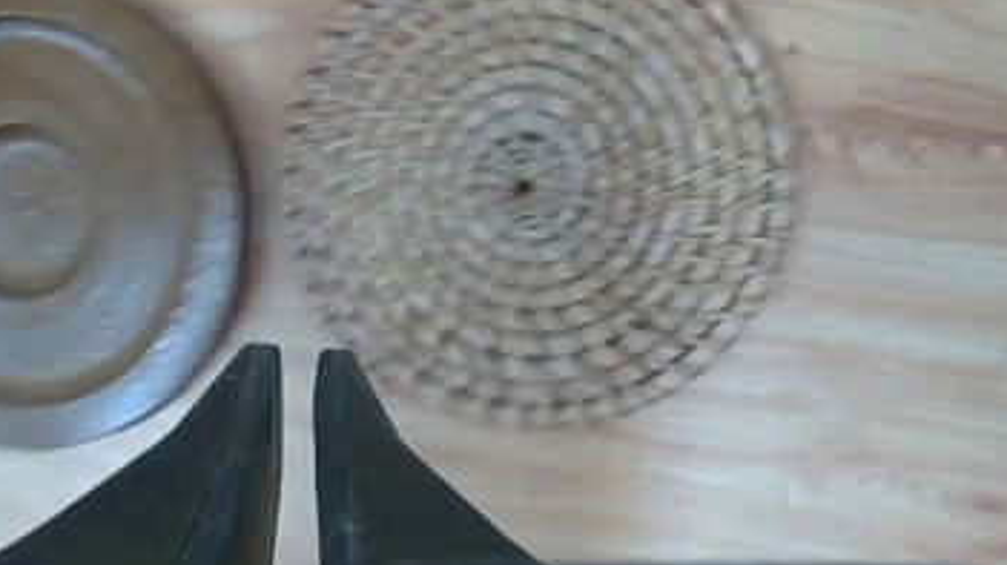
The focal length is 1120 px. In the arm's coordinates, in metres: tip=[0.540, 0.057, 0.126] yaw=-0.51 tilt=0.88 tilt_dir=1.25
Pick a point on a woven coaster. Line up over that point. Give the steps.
Woven coaster: pixel (540, 187)
Spot straight below the gripper: (412, 318)
Error right in the image ≈ 0.028 m
Error up in the image ≈ 0.028 m
Image right, in the arm's axes = (cos(yaw), sin(yaw)) = (cos(-0.51), sin(-0.51)) = (0.873, -0.488)
Image up, in the arm's axes = (-sin(yaw), cos(yaw)) = (0.488, 0.873)
Move = error right * image right + error up * image up = 0.028 * (0.873, -0.488) + 0.028 * (0.488, 0.873) = (0.038, 0.011) m
New position = tip + move = (0.540, 0.057) + (0.038, 0.011) = (0.578, 0.068) m
Distance to move = sqrt(0.038^2 + 0.011^2) = 0.040 m
Lined up before moving (within 0.02 m)? 0.040 >= 0.02, so no
